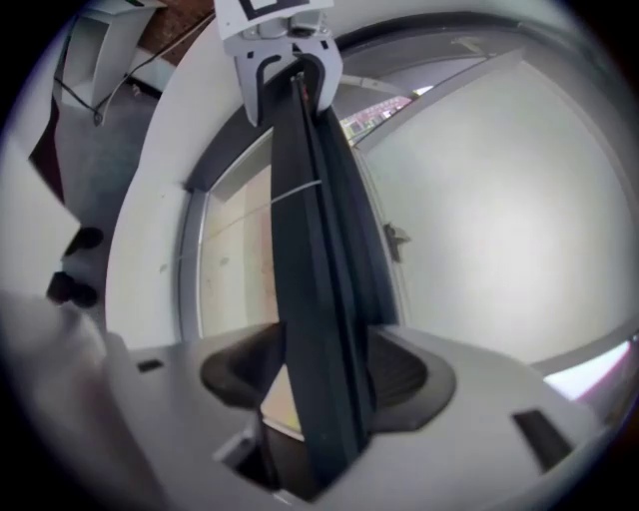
Operator: What depth would a depth sensor at the camera report for the bar near (319, 299), in inches? No need to be exact.
Robot: The bar near (319, 299) has a depth from the camera of 4 inches.
Operator: Which is farther out, the surface at (234, 267) or the surface at (352, 271)?
Robot: Seen from the camera, of the surface at (234, 267) and the surface at (352, 271) the further one is the surface at (234, 267).
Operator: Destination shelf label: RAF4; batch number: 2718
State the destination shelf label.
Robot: RAF4
Operator: What's the distance from my viewpoint to the surface at (391, 198), in inches? No need to be exact.
Robot: In this image, the depth of the surface at (391, 198) is roughly 17 inches.
Operator: The surface at (428, 247) vs the surface at (347, 258): how much deeper into the scene is the first, in inches? No need to be exact.
Robot: The range offset of the surface at (428, 247) beyond the surface at (347, 258) is 9 inches.
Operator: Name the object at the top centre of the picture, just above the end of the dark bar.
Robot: A pale grey two-fingered gripper
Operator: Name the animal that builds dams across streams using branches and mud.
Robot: The beaver
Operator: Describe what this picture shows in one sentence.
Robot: A fisheye view shows gripper jaws around a long dark bar, with another pale gripper at the bar's far end and a large frosted panel to one side.
